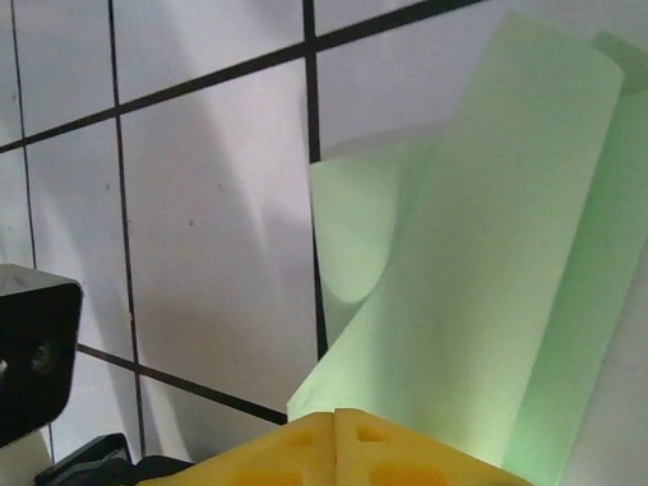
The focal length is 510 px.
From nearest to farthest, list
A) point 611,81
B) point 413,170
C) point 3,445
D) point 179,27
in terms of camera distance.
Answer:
point 611,81 → point 413,170 → point 3,445 → point 179,27

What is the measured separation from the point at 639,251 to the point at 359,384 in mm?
65

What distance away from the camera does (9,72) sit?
26.2 centimetres

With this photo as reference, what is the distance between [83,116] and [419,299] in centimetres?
17.2

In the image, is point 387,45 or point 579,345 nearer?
point 579,345

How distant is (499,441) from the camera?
97 mm

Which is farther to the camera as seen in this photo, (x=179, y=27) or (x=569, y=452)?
(x=179, y=27)

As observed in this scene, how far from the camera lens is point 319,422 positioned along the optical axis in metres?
0.083

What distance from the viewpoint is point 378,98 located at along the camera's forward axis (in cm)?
11.4

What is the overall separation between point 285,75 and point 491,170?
6.3 centimetres

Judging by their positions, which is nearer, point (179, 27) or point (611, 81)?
point (611, 81)

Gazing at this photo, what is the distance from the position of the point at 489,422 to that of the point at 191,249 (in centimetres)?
10.7

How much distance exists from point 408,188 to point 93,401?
190mm

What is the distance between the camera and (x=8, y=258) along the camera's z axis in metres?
0.289

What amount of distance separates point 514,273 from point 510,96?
3.3 centimetres

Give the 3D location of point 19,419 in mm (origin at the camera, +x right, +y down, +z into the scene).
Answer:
(-82, 47, 134)

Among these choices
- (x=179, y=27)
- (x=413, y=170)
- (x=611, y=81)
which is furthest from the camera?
(x=179, y=27)

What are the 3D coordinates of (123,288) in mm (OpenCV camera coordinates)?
(-80, 18, 199)

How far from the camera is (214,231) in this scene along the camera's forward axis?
0.515 ft

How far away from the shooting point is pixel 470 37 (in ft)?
0.324

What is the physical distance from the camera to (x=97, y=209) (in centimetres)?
20.9

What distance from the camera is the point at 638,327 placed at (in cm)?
8.3

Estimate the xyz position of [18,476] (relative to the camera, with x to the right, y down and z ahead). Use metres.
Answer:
(-0.096, 0.073, 0.155)
